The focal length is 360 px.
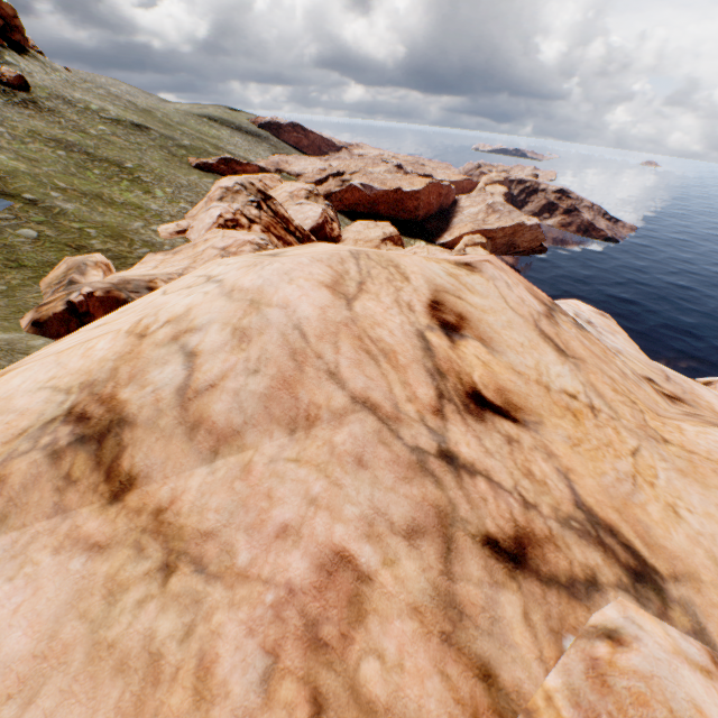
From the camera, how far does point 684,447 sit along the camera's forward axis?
18.2ft

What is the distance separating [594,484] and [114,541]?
4.84 metres

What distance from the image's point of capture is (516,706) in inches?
95.7

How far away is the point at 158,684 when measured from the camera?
2293 mm

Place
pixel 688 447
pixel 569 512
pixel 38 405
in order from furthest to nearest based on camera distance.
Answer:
1. pixel 688 447
2. pixel 38 405
3. pixel 569 512

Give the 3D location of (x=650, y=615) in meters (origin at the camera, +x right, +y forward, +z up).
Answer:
(2.39, 2.95, -2.11)

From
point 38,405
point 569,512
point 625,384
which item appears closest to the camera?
point 569,512

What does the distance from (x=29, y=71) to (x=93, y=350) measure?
8445cm

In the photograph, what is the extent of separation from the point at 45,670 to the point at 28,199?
4332 centimetres

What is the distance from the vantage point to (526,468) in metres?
3.94

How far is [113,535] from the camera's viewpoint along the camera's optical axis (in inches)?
117

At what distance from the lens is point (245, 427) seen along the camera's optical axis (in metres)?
3.62

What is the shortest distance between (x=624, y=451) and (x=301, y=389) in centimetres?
449

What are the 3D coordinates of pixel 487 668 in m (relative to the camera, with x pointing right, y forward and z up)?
(0.91, 2.54, -2.19)

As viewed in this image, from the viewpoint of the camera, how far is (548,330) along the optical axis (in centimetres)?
692

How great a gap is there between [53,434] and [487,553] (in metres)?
4.23

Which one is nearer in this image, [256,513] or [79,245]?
[256,513]

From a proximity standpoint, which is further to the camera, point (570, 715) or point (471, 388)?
point (471, 388)

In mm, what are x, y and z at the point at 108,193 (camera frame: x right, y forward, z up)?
(-28047, 40156, 18510)

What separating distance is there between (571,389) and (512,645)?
416cm

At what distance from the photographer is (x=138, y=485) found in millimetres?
3287

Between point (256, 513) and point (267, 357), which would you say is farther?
point (267, 357)

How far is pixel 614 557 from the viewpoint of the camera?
3336mm
